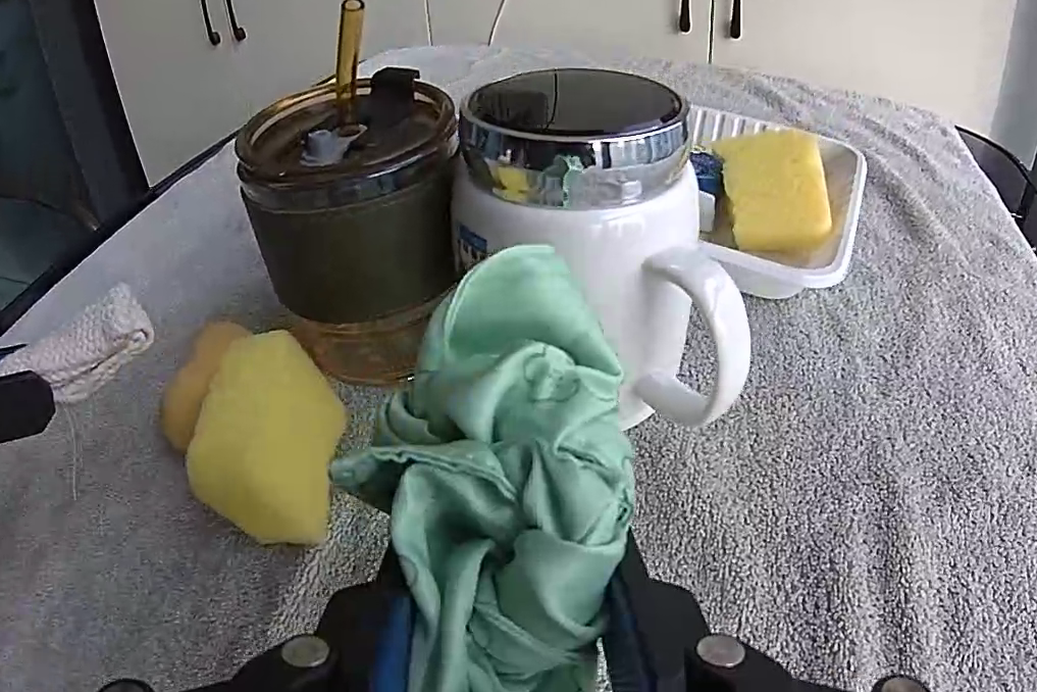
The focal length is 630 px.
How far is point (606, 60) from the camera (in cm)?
62.4
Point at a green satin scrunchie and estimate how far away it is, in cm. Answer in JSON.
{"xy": [512, 485], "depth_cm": 10.3}
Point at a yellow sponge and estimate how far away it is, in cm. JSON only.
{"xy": [267, 449], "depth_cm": 19.1}
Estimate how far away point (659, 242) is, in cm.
18.6
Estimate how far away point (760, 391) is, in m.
0.252
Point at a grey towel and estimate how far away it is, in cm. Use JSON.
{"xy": [864, 536], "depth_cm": 19.6}
